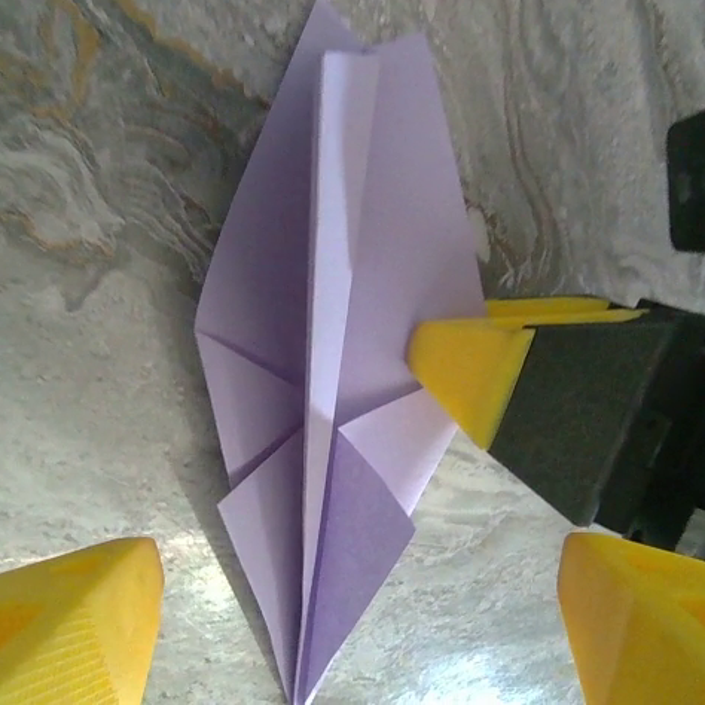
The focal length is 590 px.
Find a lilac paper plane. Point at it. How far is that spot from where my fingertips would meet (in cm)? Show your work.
Where the fingertips would meet: at (357, 568), depth ~ 9.3 cm
Lilac paper plane: at (344, 430), depth ~ 18.0 cm
Forward = object depth - fingertip depth = 18.0 - 9.3 = 8.7 cm
Right of the fingertips ~ -0.3 cm
Down from the fingertips ~ -1.0 cm
Straight-line distance = sqrt(forward**2 + right**2 + down**2) = sqrt(8.7**2 + (-0.3)**2 + (-1.0)**2) = 8.8 cm
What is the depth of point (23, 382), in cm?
12.6
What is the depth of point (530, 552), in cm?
27.0
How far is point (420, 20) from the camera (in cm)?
17.6
